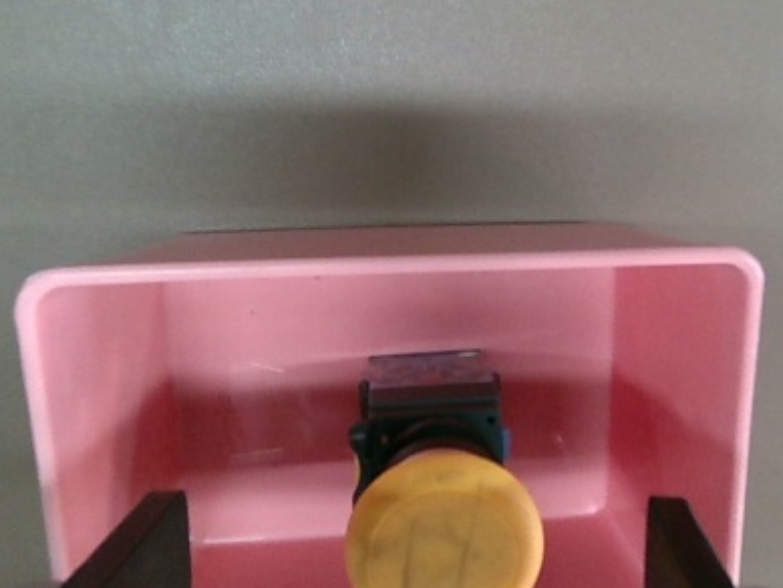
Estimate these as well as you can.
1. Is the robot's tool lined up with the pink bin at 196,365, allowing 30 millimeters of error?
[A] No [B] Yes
A
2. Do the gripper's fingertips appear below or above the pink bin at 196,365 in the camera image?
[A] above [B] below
B
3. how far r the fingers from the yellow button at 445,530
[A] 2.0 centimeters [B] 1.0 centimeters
A
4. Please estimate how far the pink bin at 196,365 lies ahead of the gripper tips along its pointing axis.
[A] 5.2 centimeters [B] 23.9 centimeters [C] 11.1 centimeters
A
